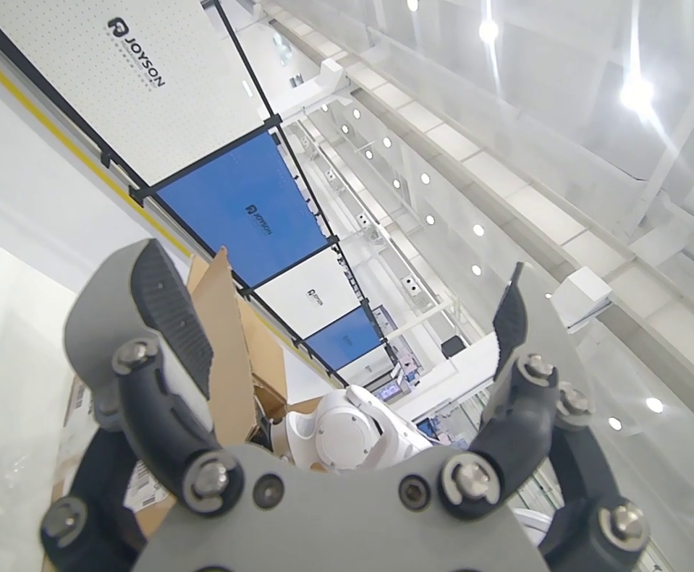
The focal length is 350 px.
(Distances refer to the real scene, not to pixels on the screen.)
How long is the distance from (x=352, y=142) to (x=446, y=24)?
4.623m

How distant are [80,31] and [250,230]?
5.720 feet

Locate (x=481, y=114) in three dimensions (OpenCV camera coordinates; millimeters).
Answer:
(3505, -4446, 8557)

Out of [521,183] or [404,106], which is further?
[404,106]

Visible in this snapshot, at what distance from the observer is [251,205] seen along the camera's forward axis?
281.5 centimetres

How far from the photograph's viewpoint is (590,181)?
7.296m

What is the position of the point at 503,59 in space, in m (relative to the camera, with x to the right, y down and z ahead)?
(3.600, -5.191, 7.354)

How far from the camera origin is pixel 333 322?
4.728 metres

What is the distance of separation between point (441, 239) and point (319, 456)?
35.493 ft

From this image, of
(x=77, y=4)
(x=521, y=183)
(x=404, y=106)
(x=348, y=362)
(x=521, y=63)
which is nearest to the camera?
(x=77, y=4)

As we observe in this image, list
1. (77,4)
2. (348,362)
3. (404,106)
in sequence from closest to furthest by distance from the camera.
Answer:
(77,4), (348,362), (404,106)

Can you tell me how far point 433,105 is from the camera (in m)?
9.599

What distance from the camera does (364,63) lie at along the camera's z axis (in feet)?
34.837

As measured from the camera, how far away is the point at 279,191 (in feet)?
9.265

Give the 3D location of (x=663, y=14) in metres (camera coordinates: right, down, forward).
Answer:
(4.991, -4.206, 4.566)

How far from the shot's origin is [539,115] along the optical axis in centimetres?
746.6

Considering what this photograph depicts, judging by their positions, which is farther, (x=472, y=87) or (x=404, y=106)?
(x=404, y=106)

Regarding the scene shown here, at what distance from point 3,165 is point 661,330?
8929mm

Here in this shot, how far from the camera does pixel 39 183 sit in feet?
4.922

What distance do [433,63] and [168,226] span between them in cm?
912.0

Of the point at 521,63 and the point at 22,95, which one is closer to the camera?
the point at 22,95

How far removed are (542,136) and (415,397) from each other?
21.704ft

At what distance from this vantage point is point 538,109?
292.00 inches
